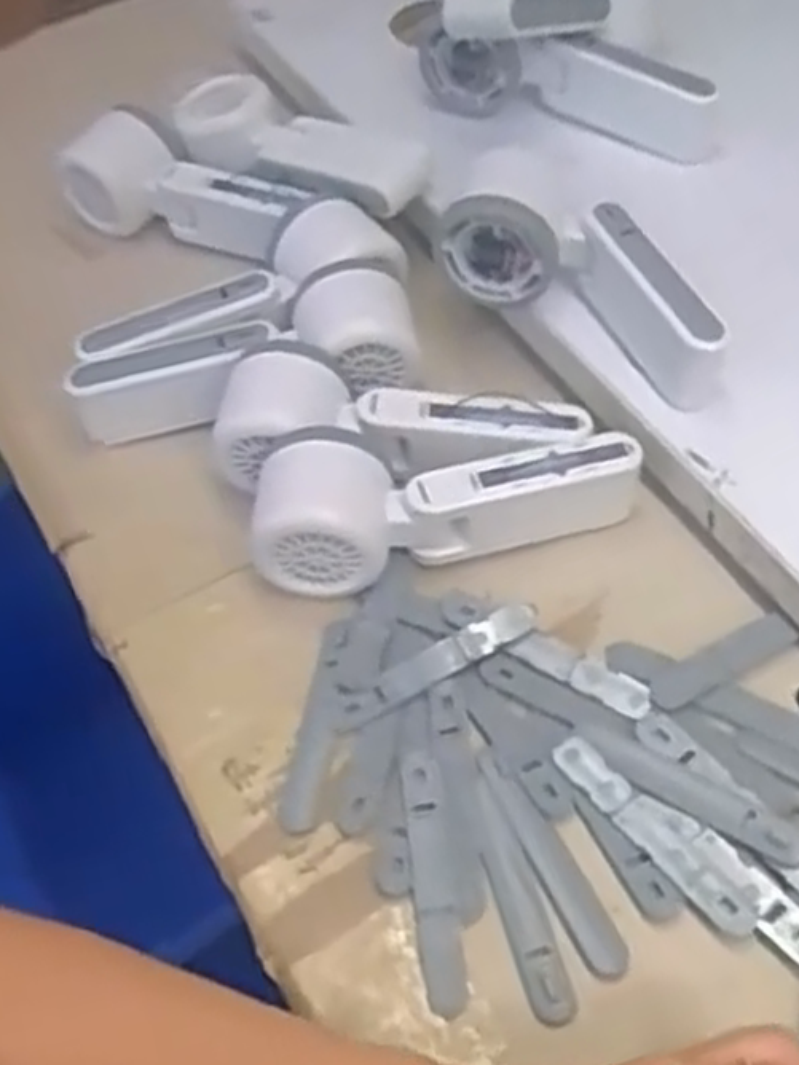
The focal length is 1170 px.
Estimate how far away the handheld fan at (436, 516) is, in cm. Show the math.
Endpoints: (251, 516), (634, 508)
Physical span ~ 16.4 cm
Span in pixels = sqrt((634 - 251)**2 + (516 - 508)**2) = 383 px
Distance = focal length * physical span / span in pixels = 1170 * 16.4 / 383 = 50.1 cm
